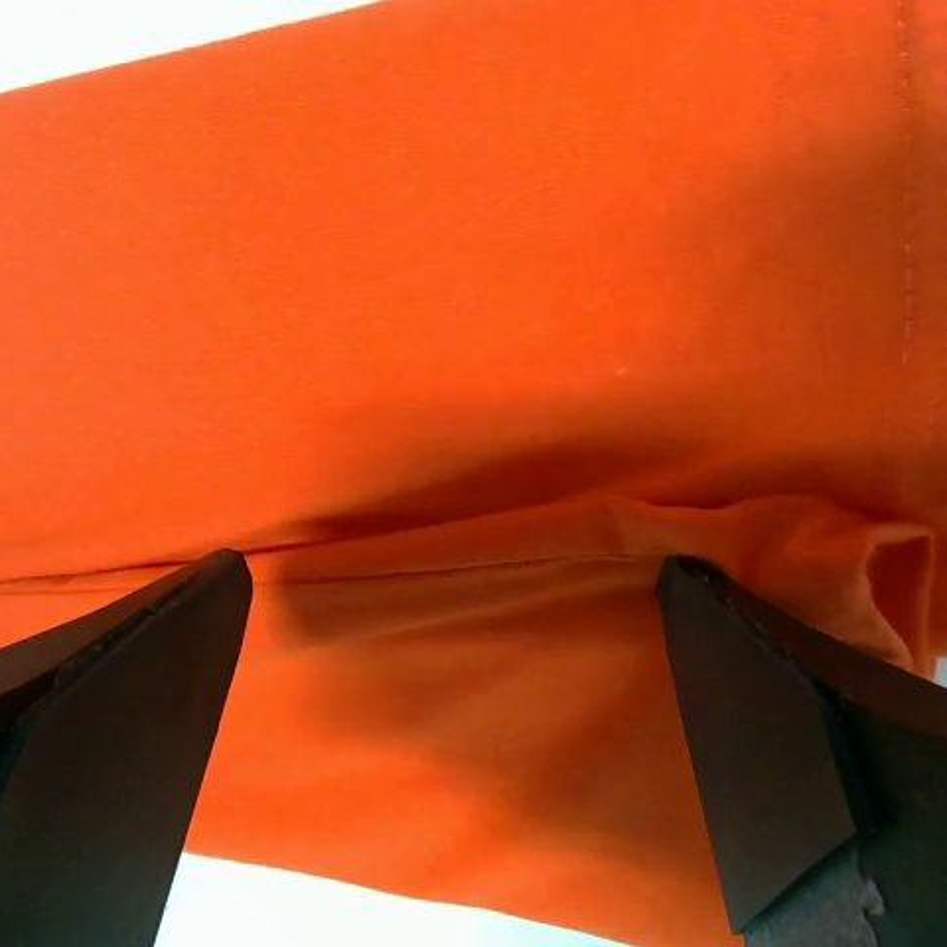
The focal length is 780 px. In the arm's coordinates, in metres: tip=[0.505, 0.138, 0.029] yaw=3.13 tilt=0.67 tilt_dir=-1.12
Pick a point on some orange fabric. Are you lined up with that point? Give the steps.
Orange fabric: at (458, 310)
Where the gripper would land, going straight down: (466, 560)
Gap right in the picture: about -0.003 m
Gap up in the picture: about 0.048 m
Picture right, in the arm's axes = (cos(yaw), sin(yaw)) = (cos(3.13), sin(3.13)) = (-1.000, 0.012)
Picture up, in the arm's axes = (-sin(yaw), cos(yaw)) = (-0.012, -1.000)
Move = gap right * picture right + gap up * picture up = -0.003 * (-1.000, 0.012) + 0.048 * (-0.012, -1.000) = (0.002, -0.048) m
New position = tip + move = (0.505, 0.138) + (0.002, -0.048) = (0.507, 0.090) m
Length of the move = sqrt(0.002^2 + (-0.048)^2) = 0.048 m
Lined up (within 0.02 m)? 0.048 >= 0.02, so no
